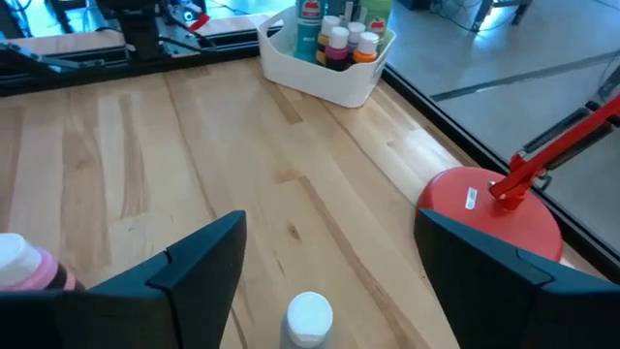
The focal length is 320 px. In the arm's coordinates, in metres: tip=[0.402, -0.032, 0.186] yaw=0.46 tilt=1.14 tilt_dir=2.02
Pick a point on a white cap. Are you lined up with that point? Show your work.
White cap: at (310, 317)
Where the gripper would land if lowered straight down: (323, 325)
Error right in the picture ≈ -0.007 m
Error up in the picture ≈ 0.004 m
Picture right, in the arm's axes = (cos(yaw), sin(yaw)) = (cos(0.46), sin(0.46)) = (0.896, 0.444)
Picture up, in the arm's axes = (-sin(yaw), cos(yaw)) = (-0.444, 0.896)
Move = error right × picture right + error up × picture up = -0.007 × (0.896, 0.444) + 0.004 × (-0.444, 0.896) = (-0.008, 0.000) m
New position = tip + move = (0.402, -0.032) + (-0.008, 0.000) = (0.394, -0.032) m
Length of the move = √((-0.008)² + 0.000²) = 0.008 m
Lined up (within 0.02 m)? 0.008 < 0.02, so yes
